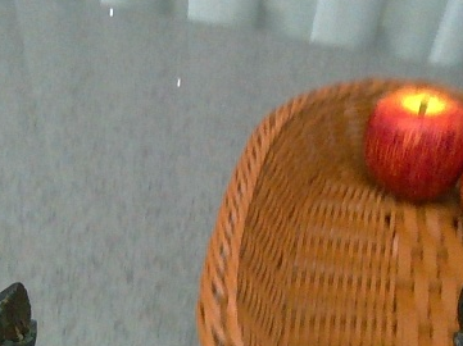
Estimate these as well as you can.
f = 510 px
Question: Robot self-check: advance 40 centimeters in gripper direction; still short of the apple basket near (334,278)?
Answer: No.

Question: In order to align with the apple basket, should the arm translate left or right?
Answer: Hmm, right.

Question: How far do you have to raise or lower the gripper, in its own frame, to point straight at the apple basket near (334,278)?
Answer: Go 12.8 centimeters down.

